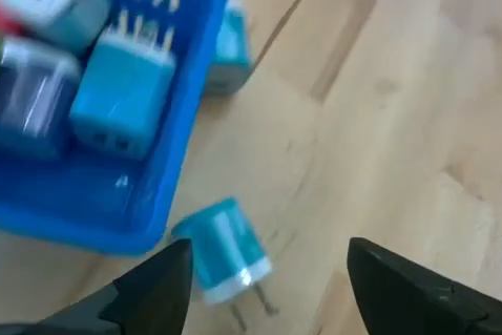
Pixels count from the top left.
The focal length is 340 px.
lateral offset of the teal plug-shaped block from the gripper fingers? Round it.

left 2cm

Does the blue tray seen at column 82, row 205 sit on the left-hand side of the gripper in this picture? Answer yes or no.

yes

From the tips of the fingers, how far forward along the approach axis is the blue tray? Round it.

4cm

